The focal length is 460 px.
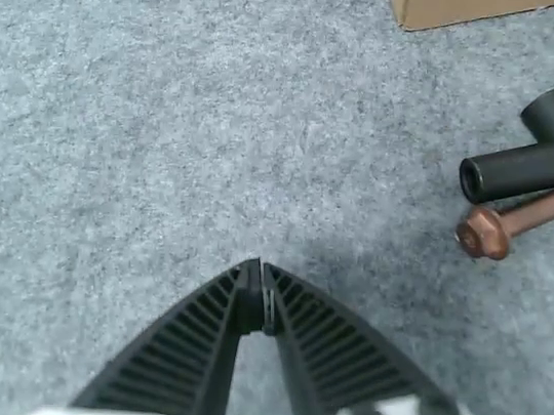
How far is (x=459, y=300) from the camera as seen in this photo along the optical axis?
166 mm

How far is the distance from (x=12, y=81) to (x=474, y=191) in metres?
0.212

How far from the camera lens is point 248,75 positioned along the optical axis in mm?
212

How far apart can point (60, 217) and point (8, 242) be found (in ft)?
0.070

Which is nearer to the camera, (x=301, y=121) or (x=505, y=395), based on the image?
(x=505, y=395)

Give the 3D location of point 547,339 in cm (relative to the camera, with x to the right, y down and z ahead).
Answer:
(9.3, 4.5, 15.9)

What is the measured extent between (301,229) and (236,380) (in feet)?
0.195

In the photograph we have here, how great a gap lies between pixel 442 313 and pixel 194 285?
91 mm

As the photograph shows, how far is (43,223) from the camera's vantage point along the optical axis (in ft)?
0.627

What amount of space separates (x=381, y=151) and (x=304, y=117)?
0.037 metres

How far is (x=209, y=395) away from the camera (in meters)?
0.084

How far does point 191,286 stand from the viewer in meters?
0.176

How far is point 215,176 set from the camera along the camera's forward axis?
193 mm

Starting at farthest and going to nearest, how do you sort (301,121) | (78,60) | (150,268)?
(78,60) → (301,121) → (150,268)

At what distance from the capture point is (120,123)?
8.14 inches

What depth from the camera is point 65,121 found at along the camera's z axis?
0.688 ft

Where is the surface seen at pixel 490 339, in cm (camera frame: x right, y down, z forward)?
(7.4, 4.6, 16.0)

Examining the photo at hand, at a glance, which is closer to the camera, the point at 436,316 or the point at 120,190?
the point at 436,316

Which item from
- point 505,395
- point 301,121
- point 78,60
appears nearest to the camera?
point 505,395

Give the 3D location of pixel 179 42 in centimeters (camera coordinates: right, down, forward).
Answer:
(-4.7, -8.0, 22.3)

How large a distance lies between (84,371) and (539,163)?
0.178 m

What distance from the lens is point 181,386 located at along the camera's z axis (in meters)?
0.081

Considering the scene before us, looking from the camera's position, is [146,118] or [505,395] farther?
[146,118]
